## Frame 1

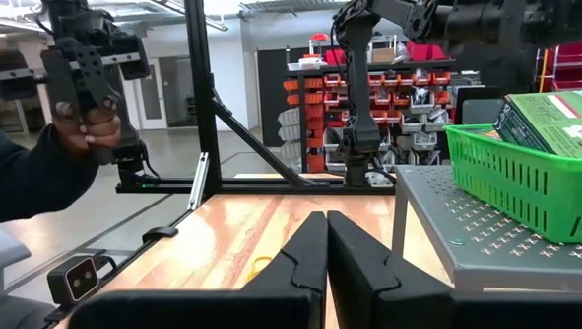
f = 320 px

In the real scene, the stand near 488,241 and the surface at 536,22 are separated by 10.4 inches, point to point.
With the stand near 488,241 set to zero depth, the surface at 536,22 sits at 4.9 inches.
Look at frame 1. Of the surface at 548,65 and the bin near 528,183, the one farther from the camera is the surface at 548,65.
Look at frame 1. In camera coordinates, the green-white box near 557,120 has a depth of 7.7 inches.
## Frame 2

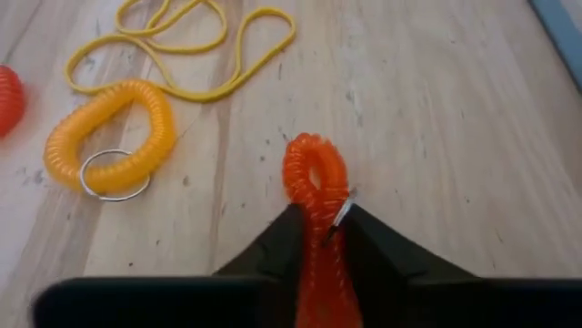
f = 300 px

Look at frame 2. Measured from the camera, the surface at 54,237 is 3.4 inches away.
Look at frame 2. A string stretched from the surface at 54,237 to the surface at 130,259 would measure 1.0 inches.
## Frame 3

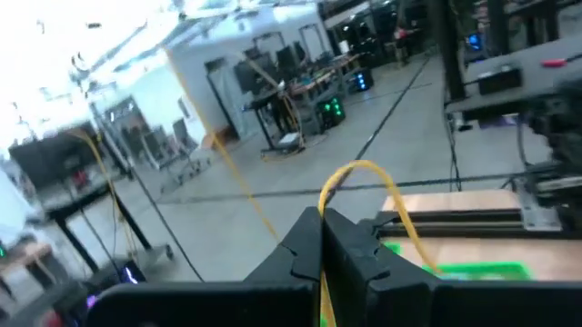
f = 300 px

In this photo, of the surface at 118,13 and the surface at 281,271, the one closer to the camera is the surface at 281,271.
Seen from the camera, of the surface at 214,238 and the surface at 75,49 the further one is the surface at 75,49.
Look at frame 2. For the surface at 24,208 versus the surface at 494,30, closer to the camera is the surface at 24,208.
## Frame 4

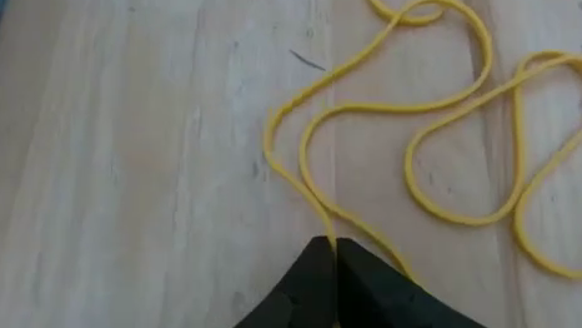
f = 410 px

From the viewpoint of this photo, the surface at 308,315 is 2.5 inches away.
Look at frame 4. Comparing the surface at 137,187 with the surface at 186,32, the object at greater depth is the surface at 186,32.
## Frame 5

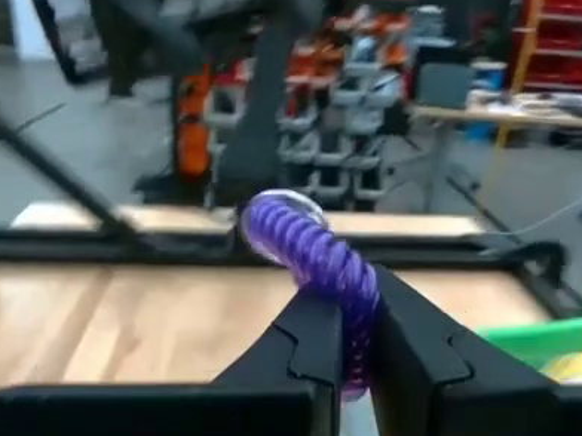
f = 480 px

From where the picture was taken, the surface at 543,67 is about 171.2 inches away.
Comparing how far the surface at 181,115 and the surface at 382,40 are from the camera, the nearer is the surface at 382,40.
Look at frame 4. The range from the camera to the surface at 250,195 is 4.6 inches.
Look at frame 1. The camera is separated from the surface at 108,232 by 101.5 inches.
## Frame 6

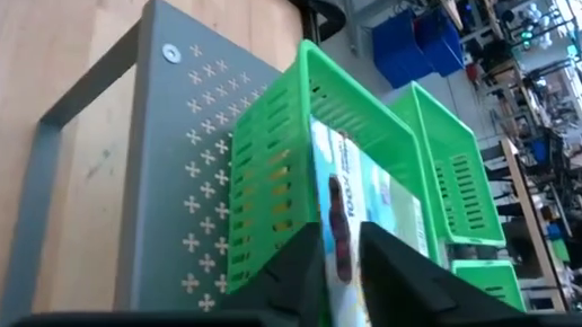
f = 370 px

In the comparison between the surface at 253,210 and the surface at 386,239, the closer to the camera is the surface at 386,239.
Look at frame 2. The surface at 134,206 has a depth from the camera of 3.6 inches.
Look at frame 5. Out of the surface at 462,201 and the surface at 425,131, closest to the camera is the surface at 462,201.
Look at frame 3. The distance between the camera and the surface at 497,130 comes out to 107.1 inches.
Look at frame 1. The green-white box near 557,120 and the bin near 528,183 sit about 1.7 inches from each other.
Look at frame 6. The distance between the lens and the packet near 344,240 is 4.2 inches.
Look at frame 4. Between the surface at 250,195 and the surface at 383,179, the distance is 1.5 inches.
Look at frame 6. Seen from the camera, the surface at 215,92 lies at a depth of 7.1 inches.
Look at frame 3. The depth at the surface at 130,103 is 189.4 inches.
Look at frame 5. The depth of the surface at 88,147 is 130.9 inches.
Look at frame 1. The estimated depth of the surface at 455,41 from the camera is 17.6 inches.
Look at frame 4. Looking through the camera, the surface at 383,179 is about 4.7 inches away.
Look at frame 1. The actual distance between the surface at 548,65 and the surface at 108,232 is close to 187.0 inches.
